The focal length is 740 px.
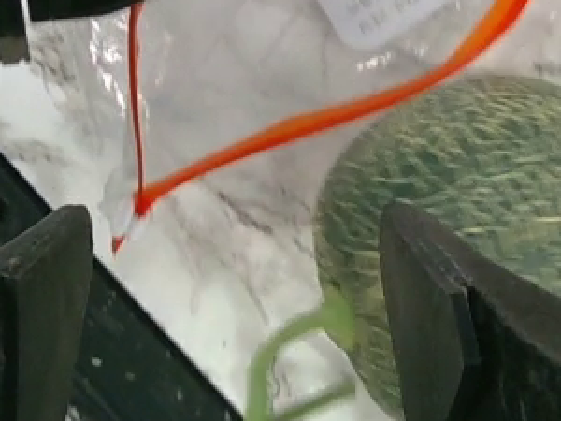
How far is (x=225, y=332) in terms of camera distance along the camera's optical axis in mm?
343

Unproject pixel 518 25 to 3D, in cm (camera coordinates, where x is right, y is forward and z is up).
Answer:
(9.8, 29.7, 7.6)

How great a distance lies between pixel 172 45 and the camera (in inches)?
13.40

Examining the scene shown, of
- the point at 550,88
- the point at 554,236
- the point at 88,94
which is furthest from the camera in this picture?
the point at 88,94

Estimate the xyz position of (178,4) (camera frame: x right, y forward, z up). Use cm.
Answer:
(-4.8, 33.8, 9.7)

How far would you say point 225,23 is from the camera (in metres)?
0.332

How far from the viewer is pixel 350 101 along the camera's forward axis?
318mm

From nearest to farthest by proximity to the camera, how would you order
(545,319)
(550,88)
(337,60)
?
(545,319) < (550,88) < (337,60)

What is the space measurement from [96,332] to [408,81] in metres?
0.190

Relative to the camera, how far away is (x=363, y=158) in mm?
206

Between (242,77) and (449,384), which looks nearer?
(449,384)

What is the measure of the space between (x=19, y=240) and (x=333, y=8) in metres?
0.227

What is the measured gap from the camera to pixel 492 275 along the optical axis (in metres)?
0.104

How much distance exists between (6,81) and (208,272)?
0.144m

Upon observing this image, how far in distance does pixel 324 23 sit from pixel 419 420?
23.0 centimetres

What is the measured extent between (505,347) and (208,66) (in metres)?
0.273

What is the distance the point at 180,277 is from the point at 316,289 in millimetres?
65

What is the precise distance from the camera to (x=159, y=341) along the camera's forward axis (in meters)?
0.354

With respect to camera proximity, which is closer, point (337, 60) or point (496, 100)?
point (496, 100)

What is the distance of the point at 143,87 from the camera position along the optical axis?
1.134 feet

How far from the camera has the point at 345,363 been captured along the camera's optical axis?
0.328 meters

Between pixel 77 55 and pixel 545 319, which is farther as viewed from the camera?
pixel 77 55

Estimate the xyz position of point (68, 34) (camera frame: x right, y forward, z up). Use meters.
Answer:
(-0.105, 0.356, 0.087)
